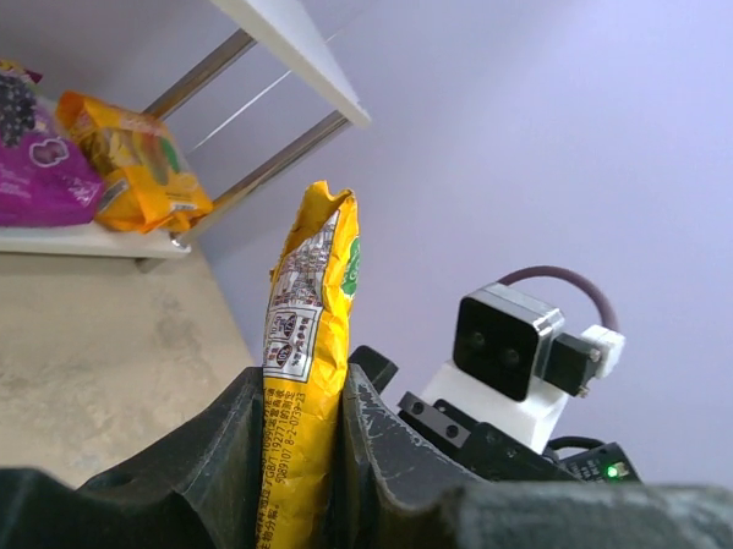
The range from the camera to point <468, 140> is 74.7 cm.
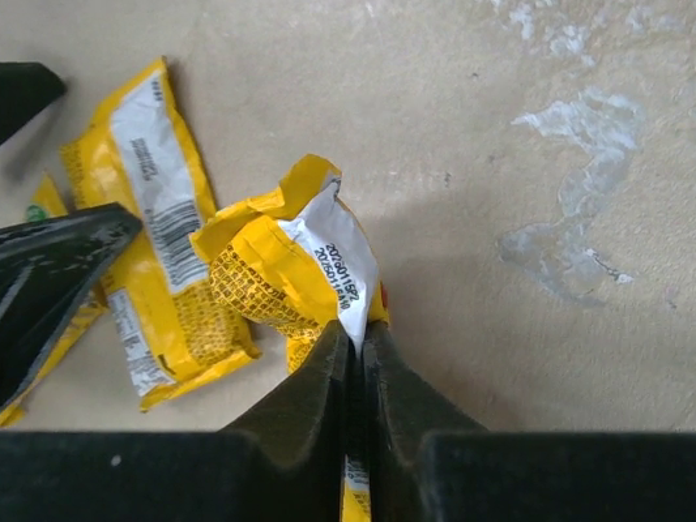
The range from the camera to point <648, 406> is 15.5 cm.
